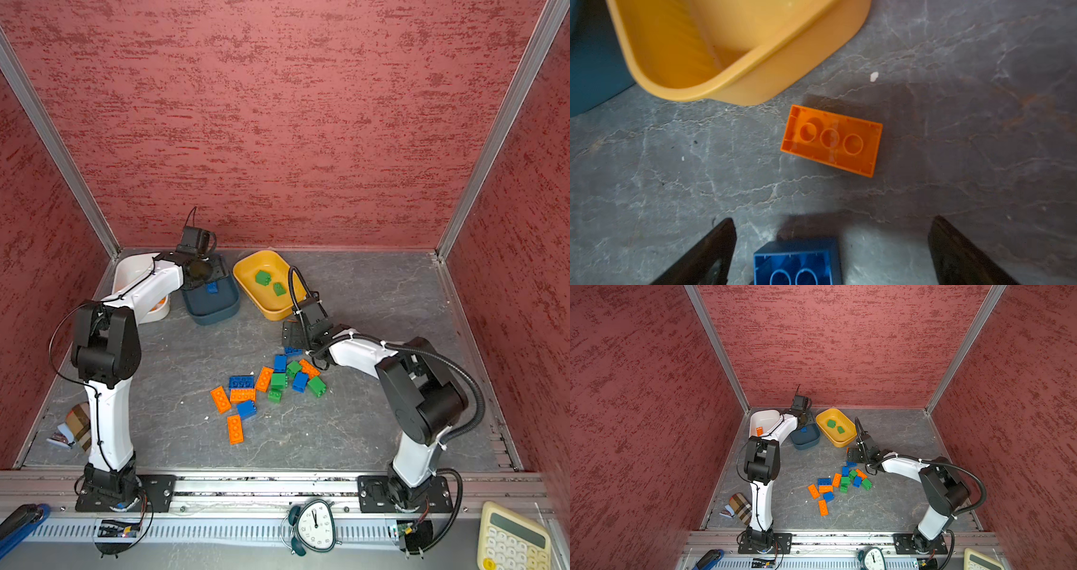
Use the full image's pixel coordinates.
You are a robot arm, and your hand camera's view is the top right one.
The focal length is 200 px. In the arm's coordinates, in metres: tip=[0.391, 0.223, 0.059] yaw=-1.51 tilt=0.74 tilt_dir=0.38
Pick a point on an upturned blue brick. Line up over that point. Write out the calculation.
Upturned blue brick: at (795, 271)
Where the gripper would land: (846, 210)
Error right in the image ≈ -0.027 m
Error up in the image ≈ -0.029 m
Image right, in the arm's axes = (cos(yaw), sin(yaw)) = (cos(-1.51), sin(-1.51)) = (0.061, -0.998)
Image up, in the arm's axes = (-sin(yaw), cos(yaw)) = (0.998, 0.061)
Move = error right × image right + error up × image up = -0.027 × (0.061, -0.998) + (-0.029) × (0.998, 0.061) = (-0.031, 0.025) m
Goal = tip + move = (0.391, 0.223) + (-0.031, 0.025) = (0.360, 0.248) m
Length of the move = √((-0.031)² + 0.025²) = 0.040 m
Lined up to begin with (within 0.02 m)? 0.040 ≥ 0.02, so no
